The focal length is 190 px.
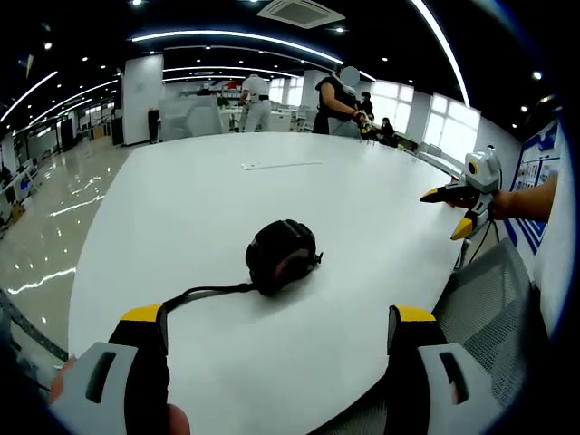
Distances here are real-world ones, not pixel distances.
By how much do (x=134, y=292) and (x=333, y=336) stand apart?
267 mm

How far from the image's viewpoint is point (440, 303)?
0.756 feet

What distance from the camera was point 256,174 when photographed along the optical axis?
547 mm

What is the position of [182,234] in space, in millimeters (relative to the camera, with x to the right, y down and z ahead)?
(-181, 25, 301)

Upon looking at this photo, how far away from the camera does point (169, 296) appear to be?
201mm

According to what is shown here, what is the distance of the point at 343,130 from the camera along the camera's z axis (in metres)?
1.483

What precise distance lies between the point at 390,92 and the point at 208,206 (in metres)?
6.824

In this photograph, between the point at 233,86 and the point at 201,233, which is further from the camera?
the point at 233,86

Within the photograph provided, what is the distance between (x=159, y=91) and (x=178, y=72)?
2334mm

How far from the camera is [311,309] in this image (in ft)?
0.727

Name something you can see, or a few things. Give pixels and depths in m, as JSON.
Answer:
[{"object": "tape measure", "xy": [282, 256], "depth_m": 0.199}]

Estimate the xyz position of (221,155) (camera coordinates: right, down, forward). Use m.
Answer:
(-0.247, -0.247, 0.676)

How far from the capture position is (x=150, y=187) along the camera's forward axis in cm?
42.3

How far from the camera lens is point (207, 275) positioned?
243 mm

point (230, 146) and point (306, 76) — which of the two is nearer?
point (230, 146)

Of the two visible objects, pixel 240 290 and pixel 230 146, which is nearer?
pixel 240 290

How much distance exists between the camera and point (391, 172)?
0.808 meters

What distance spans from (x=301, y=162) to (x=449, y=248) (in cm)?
56.9
